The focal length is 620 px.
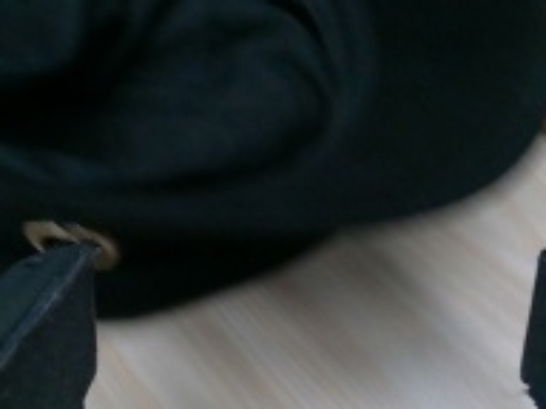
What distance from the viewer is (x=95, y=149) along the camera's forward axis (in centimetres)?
19.7

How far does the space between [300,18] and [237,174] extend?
0.073 meters

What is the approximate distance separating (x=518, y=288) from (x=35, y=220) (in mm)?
151

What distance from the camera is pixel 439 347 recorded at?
0.617ft

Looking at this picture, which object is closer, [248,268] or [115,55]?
[248,268]

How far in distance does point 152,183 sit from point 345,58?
0.083 m

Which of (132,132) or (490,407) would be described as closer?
(490,407)

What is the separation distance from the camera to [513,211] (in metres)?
0.222

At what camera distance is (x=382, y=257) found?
0.677 ft

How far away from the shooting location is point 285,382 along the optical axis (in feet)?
0.584

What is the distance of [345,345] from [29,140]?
0.393 feet

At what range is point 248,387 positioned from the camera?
0.577 feet

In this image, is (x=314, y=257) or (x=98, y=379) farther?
(x=314, y=257)

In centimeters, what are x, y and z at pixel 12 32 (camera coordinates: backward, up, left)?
(-20.8, 5.8, 8.8)

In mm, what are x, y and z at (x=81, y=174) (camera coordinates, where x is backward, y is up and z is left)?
(-184, 9, 58)

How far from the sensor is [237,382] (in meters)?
0.177

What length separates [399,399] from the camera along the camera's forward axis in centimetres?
17.7

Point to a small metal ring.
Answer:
(72,237)

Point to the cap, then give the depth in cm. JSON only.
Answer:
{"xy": [189, 78], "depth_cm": 21.9}
